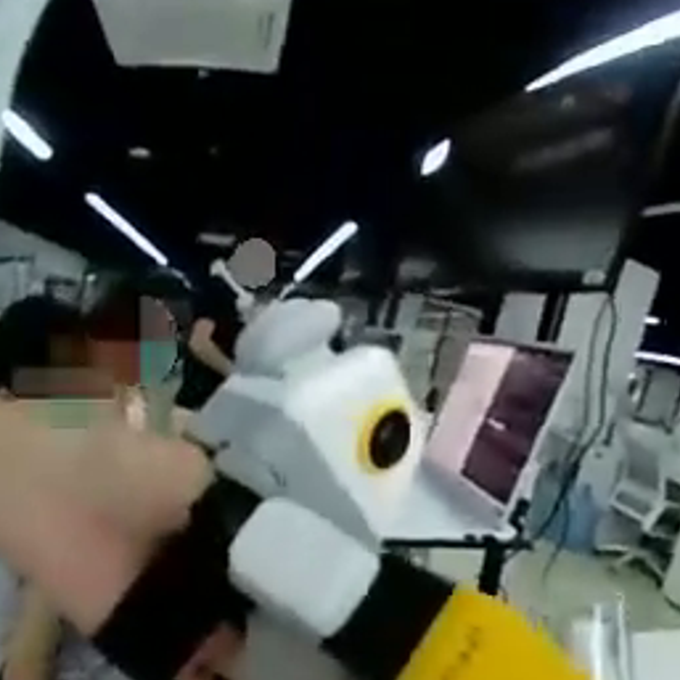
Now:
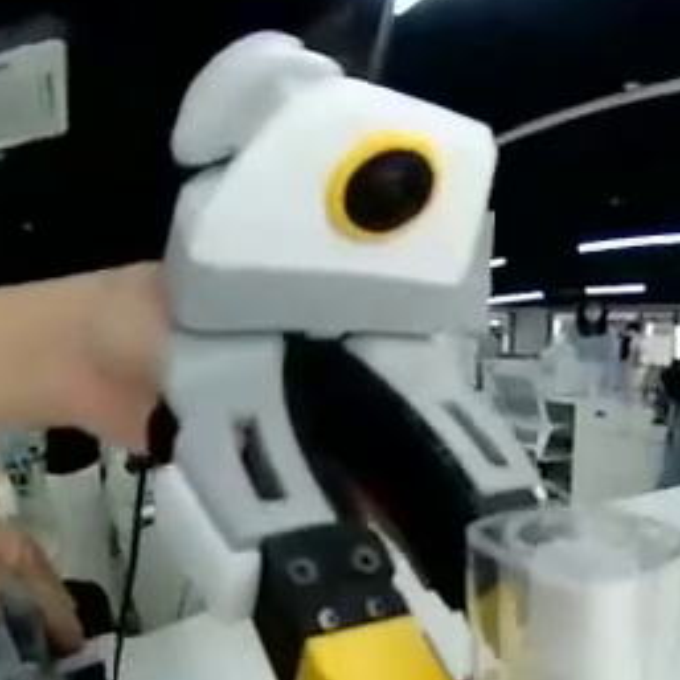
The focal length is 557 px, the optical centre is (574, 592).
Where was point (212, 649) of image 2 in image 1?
out of view
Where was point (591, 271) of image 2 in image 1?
out of view
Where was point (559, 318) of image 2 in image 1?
out of view
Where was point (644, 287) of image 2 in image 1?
out of view
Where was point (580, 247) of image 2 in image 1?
out of view
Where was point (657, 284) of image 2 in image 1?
out of view
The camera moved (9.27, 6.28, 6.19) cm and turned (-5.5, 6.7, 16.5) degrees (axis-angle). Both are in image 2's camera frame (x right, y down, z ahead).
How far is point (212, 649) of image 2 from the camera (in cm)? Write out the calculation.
Same point in image 1: out of view, so can't triangulate
Estimated depth: about 44.2 cm
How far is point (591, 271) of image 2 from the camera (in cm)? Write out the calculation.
Same point in image 1: out of view, so can't triangulate
Estimated depth: about 497.4 cm
